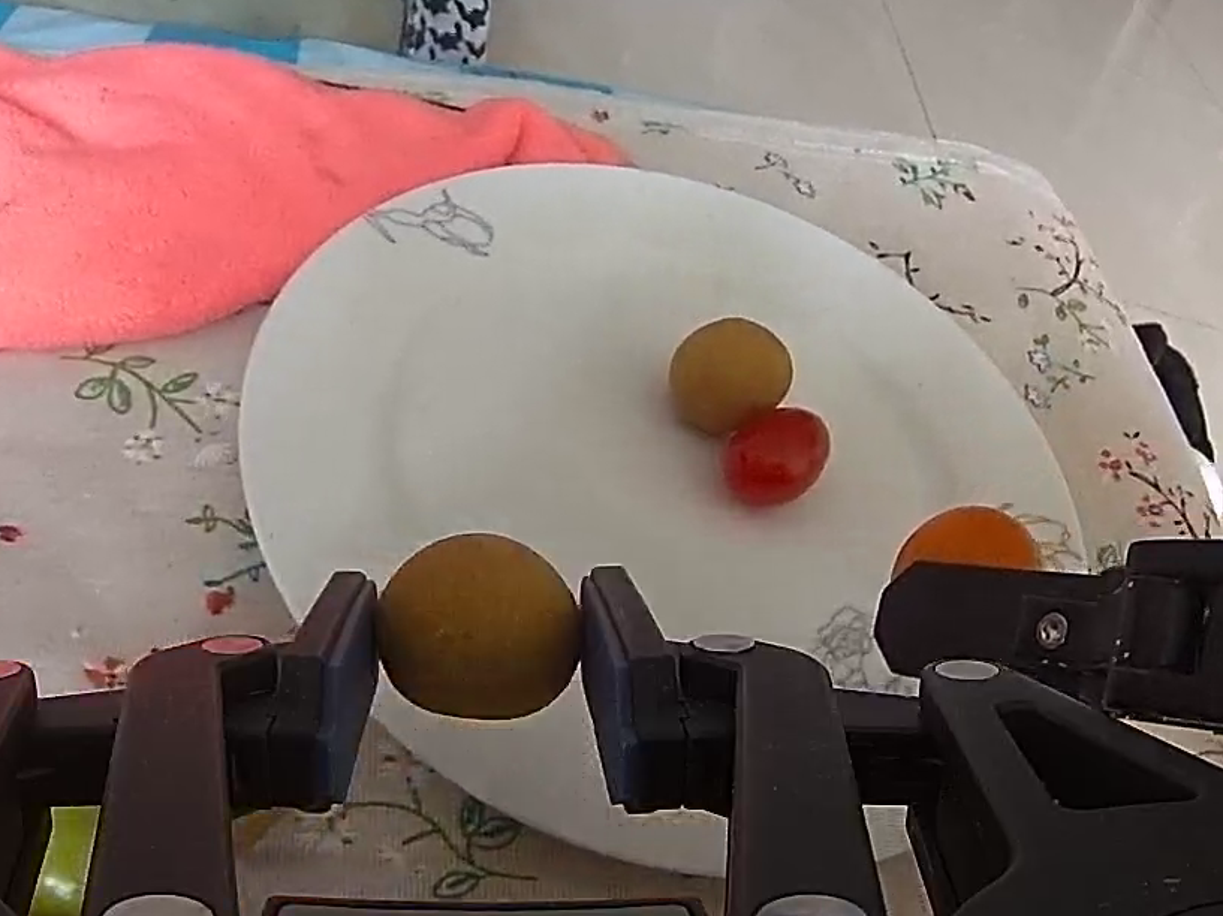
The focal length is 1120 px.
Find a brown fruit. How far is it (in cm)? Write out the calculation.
Position in the image: (473, 614)
Endpoints: (478, 533), (478, 719)
Size in the image = 719 − 533 = 186 px
Actual size ≈ 2.4 cm
Distance = focal length × actual size ÷ size in the image = 1120 × 2.4 ÷ 186 = 14.5 cm
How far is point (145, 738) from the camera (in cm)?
8.4
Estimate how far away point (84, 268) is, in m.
0.262
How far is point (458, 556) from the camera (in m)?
0.143
